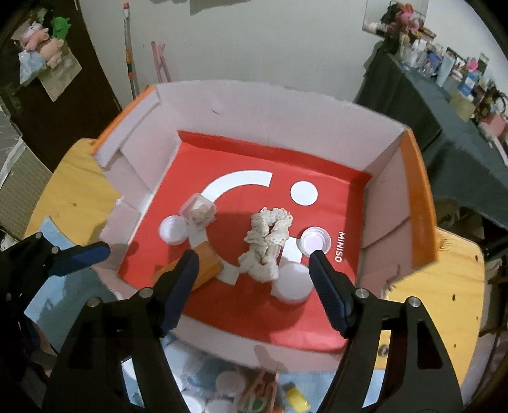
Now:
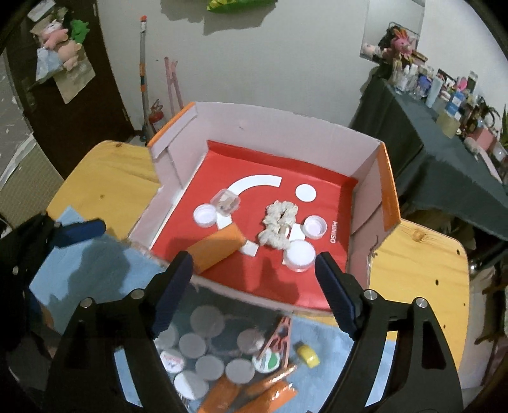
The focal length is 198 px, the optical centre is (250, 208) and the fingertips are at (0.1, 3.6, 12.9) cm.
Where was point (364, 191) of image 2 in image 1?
[381, 189]
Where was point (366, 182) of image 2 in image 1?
[384, 178]
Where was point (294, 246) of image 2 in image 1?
[287, 272]
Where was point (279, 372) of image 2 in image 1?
out of view
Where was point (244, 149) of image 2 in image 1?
[225, 139]
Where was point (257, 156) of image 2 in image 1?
[241, 147]
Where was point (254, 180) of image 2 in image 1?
[237, 178]
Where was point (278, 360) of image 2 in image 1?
[263, 403]
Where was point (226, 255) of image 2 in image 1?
[199, 283]
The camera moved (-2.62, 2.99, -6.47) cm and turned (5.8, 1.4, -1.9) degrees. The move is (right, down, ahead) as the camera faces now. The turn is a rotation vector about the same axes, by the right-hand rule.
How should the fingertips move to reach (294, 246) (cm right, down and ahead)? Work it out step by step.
Same point in image 1: (287, 272)
Lens distortion: small
Without the rotation = (287, 272) rotated by (-5.8, -1.4, 1.9) degrees = (281, 296)
Disparity in y = 296 − 246 = 50 px
Pixels from centre = 296 − 208 = 88 px
Depth = (focal length × move down − pixels from centre × move ahead) ÷ disparity = (198 × 2.99 − 88 × (-6.47)) ÷ 50 = (592.02 − (-569.36)) ÷ 50 = 1161.38 ÷ 50 = 23.2 cm
Right of the camera ≈ 5.4 cm
Down from the camera ≈ 4.6 cm
From the fingertips = (right, down, depth) − fingertips = (5.4, 4.6, 23.2) − (0.1, 3.6, 12.9) = (5.3, 1.0, 10.3) cm
Is that point where the fingertips would close? no
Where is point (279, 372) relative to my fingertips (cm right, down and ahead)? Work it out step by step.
Same point in image 1: out of view, so can't triangulate
Estimated depth ≈ 15.3 cm
Right of the camera ≈ 3.1 cm
Down from the camera ≈ 17.3 cm
From the fingertips = (right, down, depth) − fingertips = (3.1, 17.3, 15.3) − (0.1, 3.6, 12.9) = (3.0, 13.7, 2.4) cm
Is that point where the fingertips would close? no
